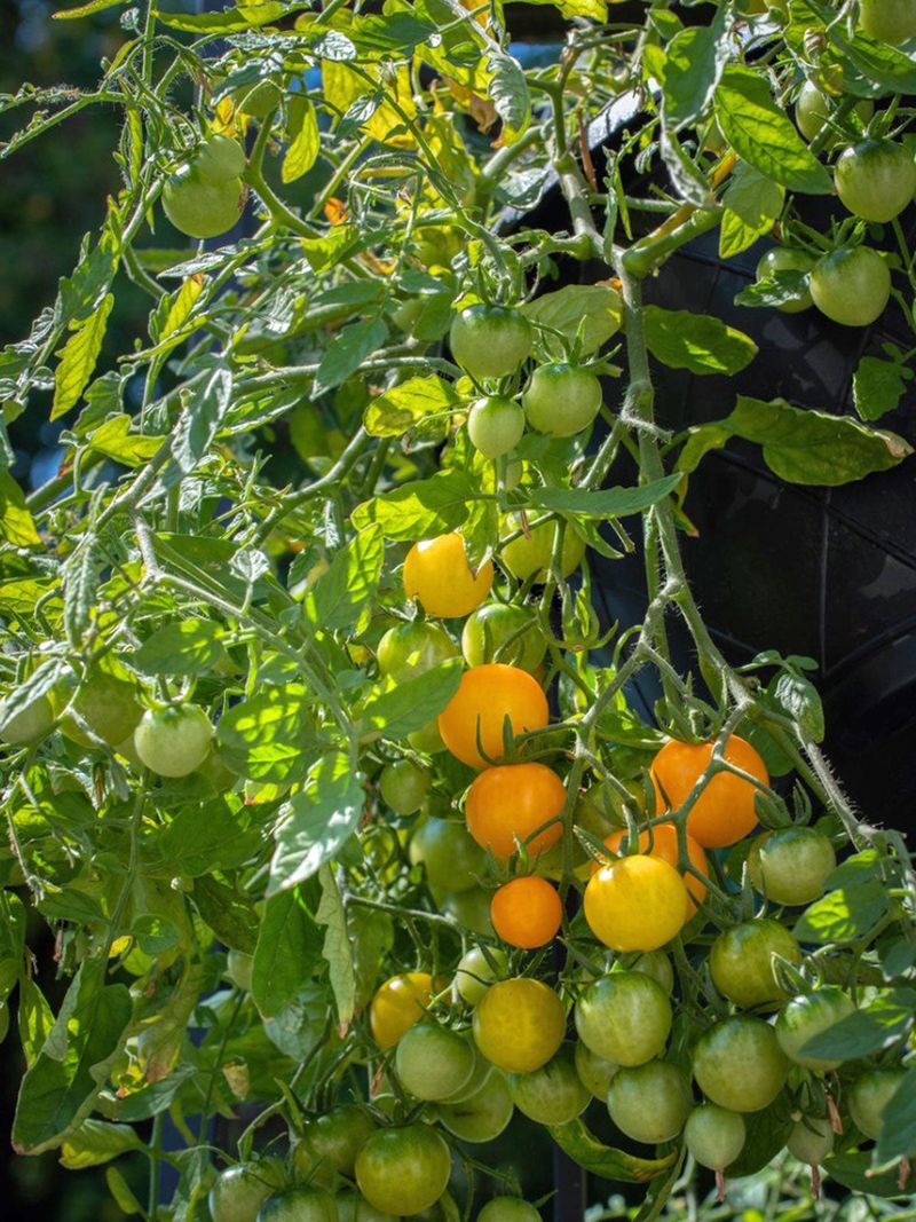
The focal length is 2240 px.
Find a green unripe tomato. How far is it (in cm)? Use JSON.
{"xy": [791, 864], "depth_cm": 54.7}
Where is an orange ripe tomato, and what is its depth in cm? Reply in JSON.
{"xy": [718, 794], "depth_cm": 57.0}
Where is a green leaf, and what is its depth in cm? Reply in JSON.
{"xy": [71, 1059], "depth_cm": 58.3}
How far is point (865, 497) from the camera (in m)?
0.65
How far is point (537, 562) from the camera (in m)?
0.64
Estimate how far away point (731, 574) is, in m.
0.68
